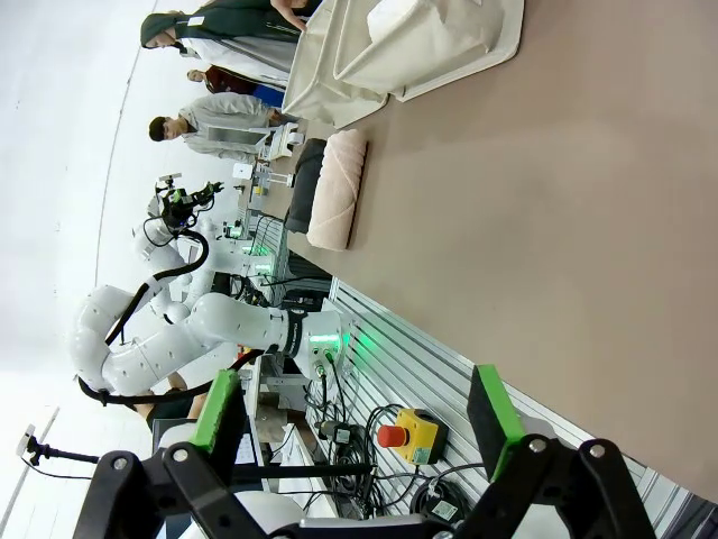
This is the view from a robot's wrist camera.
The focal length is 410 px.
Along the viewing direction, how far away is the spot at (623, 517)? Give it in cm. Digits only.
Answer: 6.5
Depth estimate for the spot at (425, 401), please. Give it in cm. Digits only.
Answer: 69.9
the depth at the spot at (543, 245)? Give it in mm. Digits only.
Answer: 327
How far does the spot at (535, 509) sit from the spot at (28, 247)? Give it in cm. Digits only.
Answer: 567.1
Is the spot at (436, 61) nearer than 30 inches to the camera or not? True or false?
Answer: True
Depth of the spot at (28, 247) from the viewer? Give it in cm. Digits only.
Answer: 394.4
